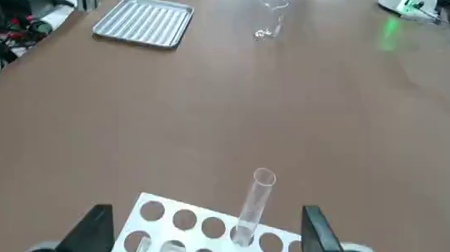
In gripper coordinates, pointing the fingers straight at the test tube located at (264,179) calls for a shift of 0.038 m right and 0.027 m down.
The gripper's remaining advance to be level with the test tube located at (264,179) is 0.116 m.
